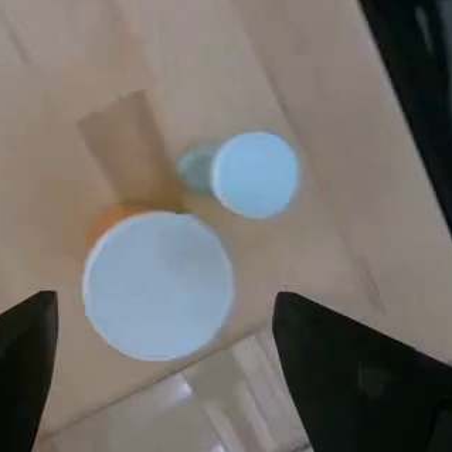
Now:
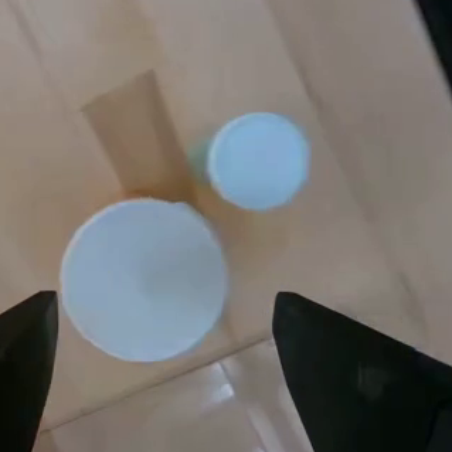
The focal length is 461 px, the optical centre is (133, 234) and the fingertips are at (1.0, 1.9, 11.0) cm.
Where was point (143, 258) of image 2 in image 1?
[160, 267]
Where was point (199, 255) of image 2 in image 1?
[207, 262]
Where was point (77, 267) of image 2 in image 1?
[100, 278]
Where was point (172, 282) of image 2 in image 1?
[185, 287]
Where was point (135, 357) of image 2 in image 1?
[147, 357]
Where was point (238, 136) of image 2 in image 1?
[238, 153]
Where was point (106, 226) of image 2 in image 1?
[127, 238]
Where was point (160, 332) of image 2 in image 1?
[175, 333]
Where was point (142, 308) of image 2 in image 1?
[159, 312]
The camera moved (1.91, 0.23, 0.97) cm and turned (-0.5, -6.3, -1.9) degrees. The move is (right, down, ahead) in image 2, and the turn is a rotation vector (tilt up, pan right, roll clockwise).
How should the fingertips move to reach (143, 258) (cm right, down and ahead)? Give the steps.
In image 1: (160, 267)
Lens distortion: small
With the camera's turn undone = (160, 267) rotated by (0.5, 6.3, 1.9) degrees = (210, 265)
Disparity in x = 210 - 143 = 67 px
Pixels from centre = 210 - 133 = 77 px
Depth = (focal length × move right - pixels from centre × move ahead) / disparity = (461 × 1.91 - 77 × 0.97) / 67 = (880.51 - 74.69) / 67 = 805.82 / 67 = 12.0 cm
Right of the camera = (x - centre x) × depth / focal length = (143 - 133) × 12.0 / 461 = 0.3 cm
Down from the camera = (y - centre y) × depth / focal length = (258 - 234) × 12.0 / 461 = 0.6 cm
Offset = (right, down, depth) - fingertips = (0.3, 0.6, 12.0) - (1.0, 1.9, 11.0) = (-0.7, -1.3, 1.0) cm
Would closing now pinch that exact spot? maybe
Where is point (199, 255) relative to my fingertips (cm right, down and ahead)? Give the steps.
In image 1: (207, 262)
Lens distortion: small
With the camera's turn undone = (207, 262) rotated by (0.5, 6.3, 1.9) degrees = (259, 262)
Disparity in x = 259 - 199 = 60 px
Pixels from centre = 259 - 133 = 126 px
Depth = (focal length × move right - pixels from centre × move ahead) / disparity = (461 × 1.91 - 126 × 0.97) / 60 = (880.51 - 122.22) / 60 = 758.29 / 60 = 12.6 cm
Right of the camera = (x - centre x) × depth / focal length = (199 - 133) × 12.6 / 461 = 1.8 cm
Down from the camera = (y - centre y) × depth / focal length = (255 - 234) × 12.6 / 461 = 0.6 cm
Offset = (right, down, depth) - fingertips = (1.8, 0.6, 12.6) - (1.0, 1.9, 11.0) = (0.8, -1.3, 1.6) cm
Would closing now pinch that exact spot? no
